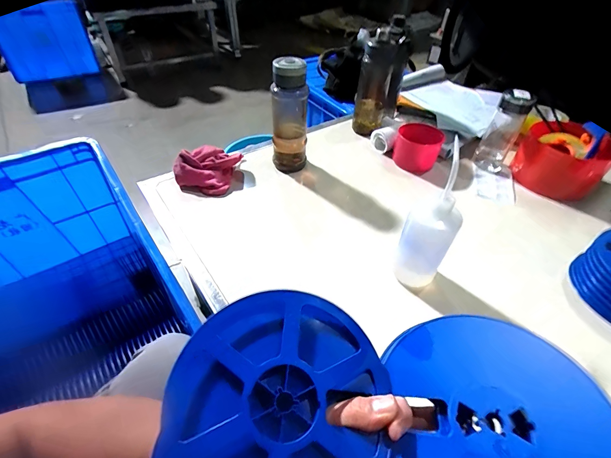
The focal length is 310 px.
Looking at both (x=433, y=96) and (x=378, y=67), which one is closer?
(x=378, y=67)

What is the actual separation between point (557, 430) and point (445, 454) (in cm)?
8.4

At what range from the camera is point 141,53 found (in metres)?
2.025

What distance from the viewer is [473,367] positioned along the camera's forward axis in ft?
0.886

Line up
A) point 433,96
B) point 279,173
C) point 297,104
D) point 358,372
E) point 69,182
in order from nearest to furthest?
point 358,372, point 297,104, point 279,173, point 69,182, point 433,96

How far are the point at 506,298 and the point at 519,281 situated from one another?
0.170ft

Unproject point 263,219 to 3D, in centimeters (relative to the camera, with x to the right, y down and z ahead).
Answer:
(-10.2, -2.2, 75.8)

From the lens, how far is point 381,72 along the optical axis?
2.519 feet

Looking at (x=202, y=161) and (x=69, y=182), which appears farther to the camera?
(x=69, y=182)

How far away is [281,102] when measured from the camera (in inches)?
24.38

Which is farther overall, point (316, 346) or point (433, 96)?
point (433, 96)

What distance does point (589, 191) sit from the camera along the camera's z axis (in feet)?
2.245

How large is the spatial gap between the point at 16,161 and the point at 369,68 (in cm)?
82.8

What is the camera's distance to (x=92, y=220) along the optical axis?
0.915 m

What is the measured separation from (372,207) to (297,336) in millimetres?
448

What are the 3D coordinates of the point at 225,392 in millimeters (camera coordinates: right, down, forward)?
(-61, 125, 240)

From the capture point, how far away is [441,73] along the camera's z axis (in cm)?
95.0

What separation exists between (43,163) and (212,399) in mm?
763

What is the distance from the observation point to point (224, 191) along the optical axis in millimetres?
665

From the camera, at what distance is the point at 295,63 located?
57.9 centimetres

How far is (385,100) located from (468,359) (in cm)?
70.4

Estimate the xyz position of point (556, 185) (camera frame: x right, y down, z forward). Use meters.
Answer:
(0.547, -0.095, 0.686)

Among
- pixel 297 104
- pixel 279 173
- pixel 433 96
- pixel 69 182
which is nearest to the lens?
pixel 297 104
